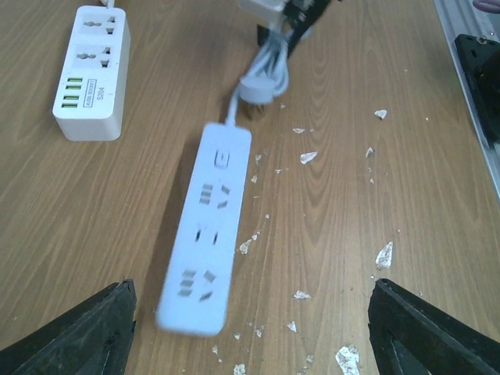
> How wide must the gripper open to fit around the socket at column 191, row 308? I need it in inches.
roughly 1.7 in
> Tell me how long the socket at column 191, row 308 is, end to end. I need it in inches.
roughly 6.7 in
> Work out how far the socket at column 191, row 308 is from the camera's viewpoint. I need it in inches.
roughly 7.9 in
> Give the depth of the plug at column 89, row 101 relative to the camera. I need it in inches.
roughly 10.5 in
